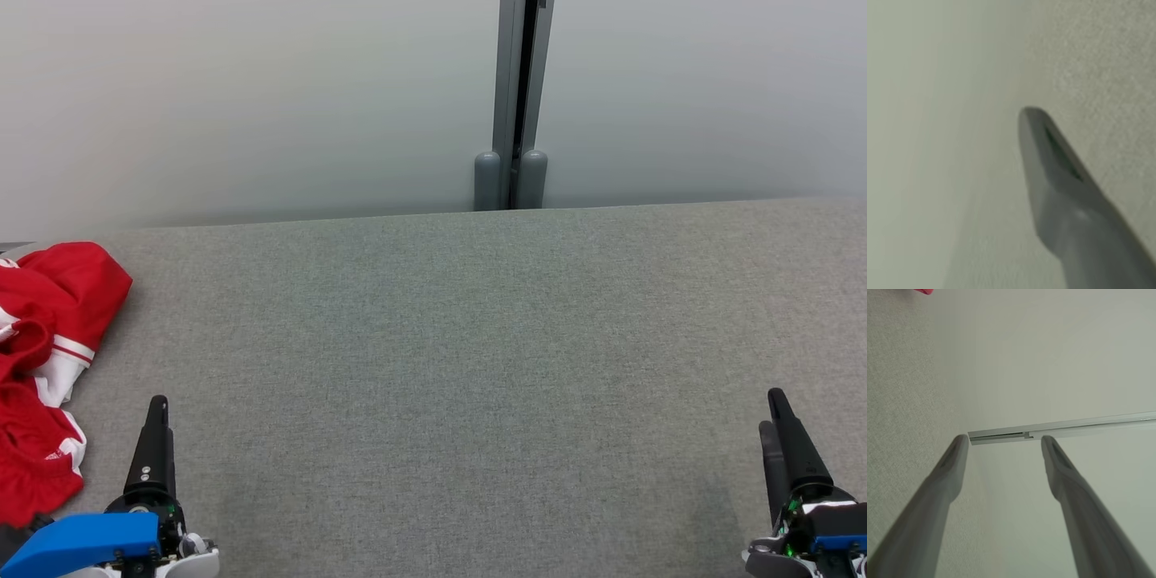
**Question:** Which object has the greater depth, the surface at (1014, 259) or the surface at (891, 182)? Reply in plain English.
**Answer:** Of the surface at (1014, 259) and the surface at (891, 182), the one sitting further away is the surface at (891, 182).

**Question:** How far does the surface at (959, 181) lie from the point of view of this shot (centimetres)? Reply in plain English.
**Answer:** The range from the camera to the surface at (959, 181) is 92.1 centimetres.

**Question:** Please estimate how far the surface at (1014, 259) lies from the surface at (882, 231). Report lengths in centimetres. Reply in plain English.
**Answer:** Taking depth into account, the surface at (1014, 259) and the surface at (882, 231) are 71.6 centimetres apart.

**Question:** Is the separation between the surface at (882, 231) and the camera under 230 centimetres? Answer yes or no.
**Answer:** Yes

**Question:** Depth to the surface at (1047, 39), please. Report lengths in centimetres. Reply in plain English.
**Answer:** The surface at (1047, 39) has a depth from the camera of 32.7 centimetres.

